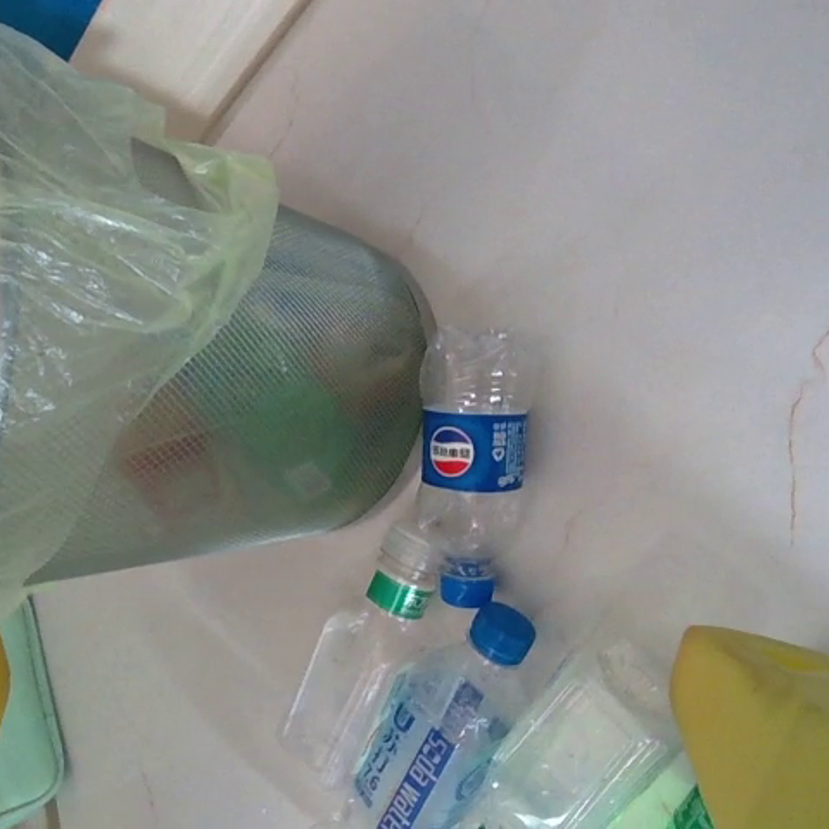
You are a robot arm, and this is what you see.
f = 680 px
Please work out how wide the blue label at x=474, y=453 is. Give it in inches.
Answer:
The blue label at x=474, y=453: about 2.1 in.
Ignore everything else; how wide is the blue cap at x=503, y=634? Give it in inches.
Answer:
My estimate is 1.2 in.
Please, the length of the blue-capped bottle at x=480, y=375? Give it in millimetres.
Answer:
Looks like 135 mm.
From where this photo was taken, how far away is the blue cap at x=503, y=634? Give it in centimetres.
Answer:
35.1 cm from the camera.
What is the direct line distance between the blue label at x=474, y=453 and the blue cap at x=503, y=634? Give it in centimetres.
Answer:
Around 9.5 cm.
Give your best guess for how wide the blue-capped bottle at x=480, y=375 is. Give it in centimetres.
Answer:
Probably around 5.3 cm.
